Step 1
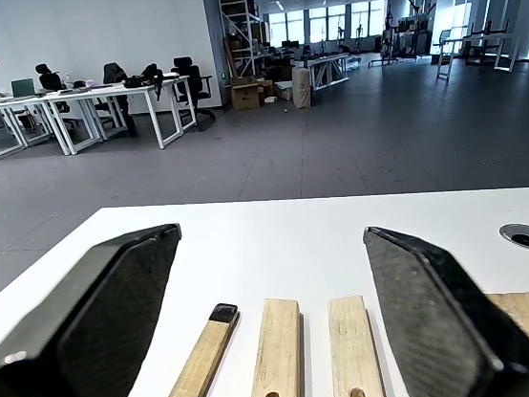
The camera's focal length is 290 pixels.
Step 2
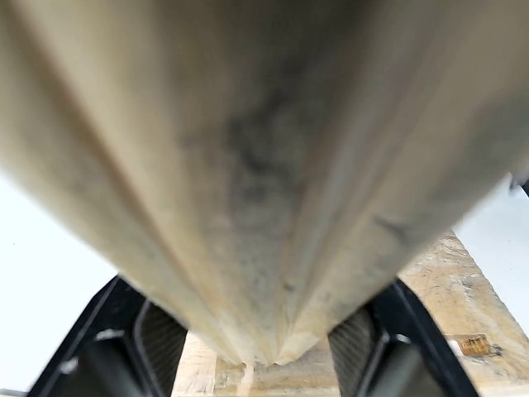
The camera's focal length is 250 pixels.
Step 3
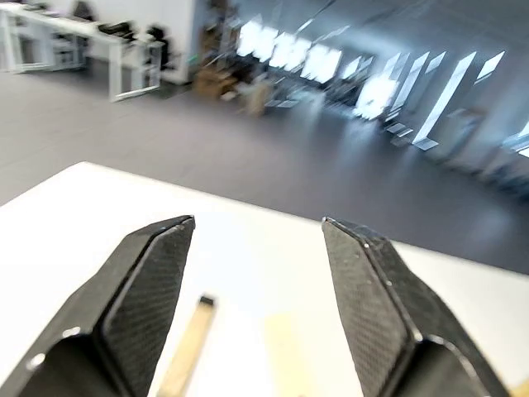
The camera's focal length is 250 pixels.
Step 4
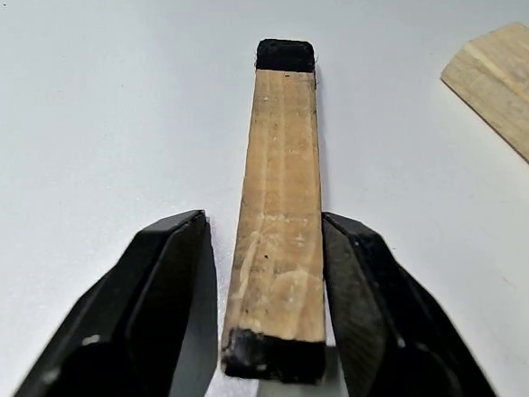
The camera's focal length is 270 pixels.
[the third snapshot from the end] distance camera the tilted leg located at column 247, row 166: 41 mm
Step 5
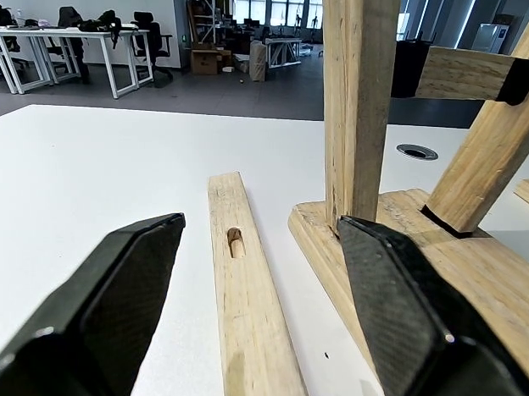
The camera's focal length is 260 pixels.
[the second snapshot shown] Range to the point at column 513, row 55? 35 mm
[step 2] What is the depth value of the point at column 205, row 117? 38 mm
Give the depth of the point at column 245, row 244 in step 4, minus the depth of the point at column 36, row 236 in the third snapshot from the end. -261 mm
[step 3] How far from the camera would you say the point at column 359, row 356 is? 68 mm
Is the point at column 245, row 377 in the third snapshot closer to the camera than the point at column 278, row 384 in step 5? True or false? false
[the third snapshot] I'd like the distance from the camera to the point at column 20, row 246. 326 mm
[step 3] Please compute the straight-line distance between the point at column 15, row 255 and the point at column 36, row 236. 38 mm
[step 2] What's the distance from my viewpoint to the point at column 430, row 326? 56 mm
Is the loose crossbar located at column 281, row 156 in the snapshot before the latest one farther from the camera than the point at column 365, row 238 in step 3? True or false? true
